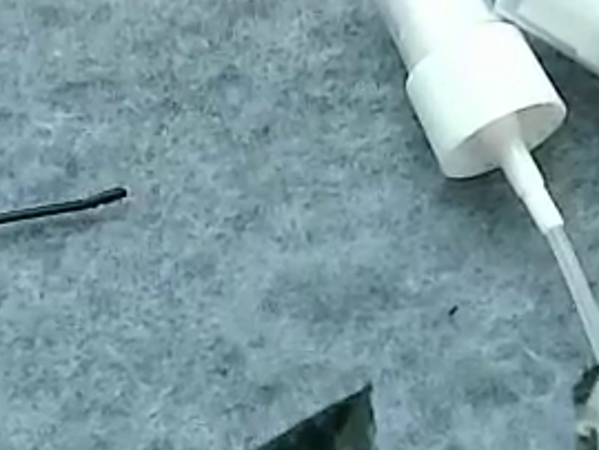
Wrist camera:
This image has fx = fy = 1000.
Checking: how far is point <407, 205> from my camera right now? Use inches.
7.1 in
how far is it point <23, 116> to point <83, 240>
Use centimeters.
2.9 cm
